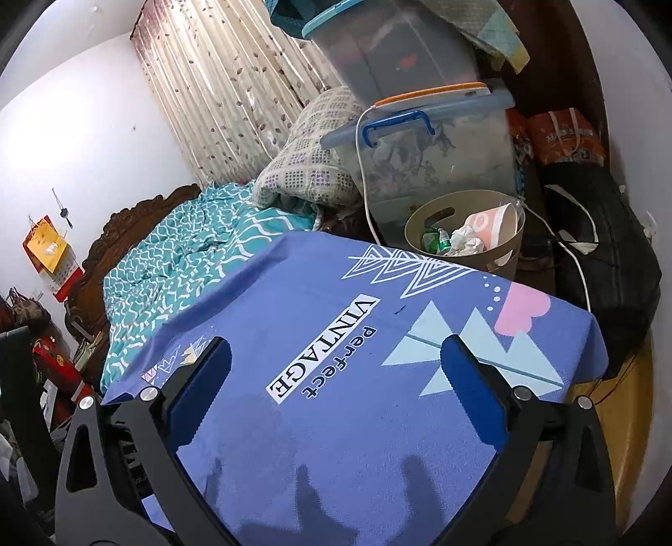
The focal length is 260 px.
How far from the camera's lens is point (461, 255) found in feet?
1.102

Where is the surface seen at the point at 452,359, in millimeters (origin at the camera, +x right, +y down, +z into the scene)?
(53, 40, 104)

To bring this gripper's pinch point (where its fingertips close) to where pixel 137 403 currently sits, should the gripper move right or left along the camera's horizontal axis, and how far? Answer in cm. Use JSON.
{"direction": "left", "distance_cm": 6.4}

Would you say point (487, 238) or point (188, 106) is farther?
point (188, 106)

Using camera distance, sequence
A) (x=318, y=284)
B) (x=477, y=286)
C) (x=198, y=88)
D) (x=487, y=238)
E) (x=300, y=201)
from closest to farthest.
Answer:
(x=477, y=286), (x=487, y=238), (x=318, y=284), (x=300, y=201), (x=198, y=88)

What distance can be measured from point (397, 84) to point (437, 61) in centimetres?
11.1

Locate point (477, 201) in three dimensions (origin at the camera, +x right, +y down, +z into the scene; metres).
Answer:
(0.280, -0.135, 0.443)

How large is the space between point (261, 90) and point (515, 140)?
1401 mm

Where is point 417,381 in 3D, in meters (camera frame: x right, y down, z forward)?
(0.073, 0.098, 0.205)

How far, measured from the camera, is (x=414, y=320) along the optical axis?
0.264 metres

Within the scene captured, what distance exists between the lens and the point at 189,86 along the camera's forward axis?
4.726ft

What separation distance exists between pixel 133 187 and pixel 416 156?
2.392 meters

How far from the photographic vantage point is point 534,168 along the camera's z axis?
771 mm

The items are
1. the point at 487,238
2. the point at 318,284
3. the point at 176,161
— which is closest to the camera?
the point at 487,238

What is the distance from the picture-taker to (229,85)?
4.241 ft

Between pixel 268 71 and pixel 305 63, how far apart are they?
25.0 cm

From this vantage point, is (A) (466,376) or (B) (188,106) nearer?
(A) (466,376)

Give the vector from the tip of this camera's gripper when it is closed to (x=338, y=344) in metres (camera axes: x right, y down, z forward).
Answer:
(0.002, 0.048, 0.158)

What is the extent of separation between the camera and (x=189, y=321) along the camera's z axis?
1.726 feet

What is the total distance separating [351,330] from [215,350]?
21.5 centimetres

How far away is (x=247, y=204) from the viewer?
111.1 cm

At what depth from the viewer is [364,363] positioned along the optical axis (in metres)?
0.249

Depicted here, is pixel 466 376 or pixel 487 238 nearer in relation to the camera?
pixel 466 376

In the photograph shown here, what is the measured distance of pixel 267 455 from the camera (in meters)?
0.198

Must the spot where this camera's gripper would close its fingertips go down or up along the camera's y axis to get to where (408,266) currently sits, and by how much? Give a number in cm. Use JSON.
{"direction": "up", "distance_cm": 4.2}

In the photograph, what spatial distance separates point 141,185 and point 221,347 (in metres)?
2.534

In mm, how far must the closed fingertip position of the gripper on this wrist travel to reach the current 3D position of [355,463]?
126
